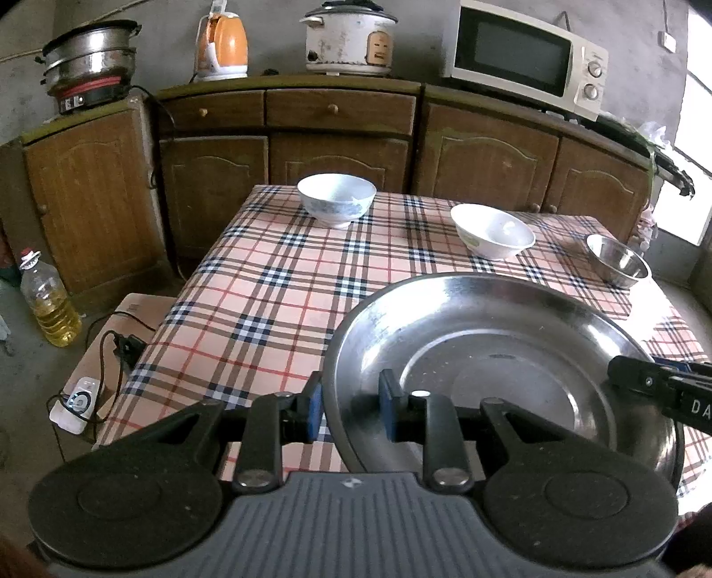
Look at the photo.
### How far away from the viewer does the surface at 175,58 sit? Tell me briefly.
About 96.1 cm.

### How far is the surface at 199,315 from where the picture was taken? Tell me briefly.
Roughly 35.0 cm.

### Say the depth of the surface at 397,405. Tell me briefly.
Estimated at 10.9 cm.

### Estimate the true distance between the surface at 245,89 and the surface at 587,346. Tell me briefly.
88.5 cm or so.

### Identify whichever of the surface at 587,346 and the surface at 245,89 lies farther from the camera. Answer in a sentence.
My answer is the surface at 245,89.

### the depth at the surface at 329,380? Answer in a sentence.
It's about 14.3 cm away.

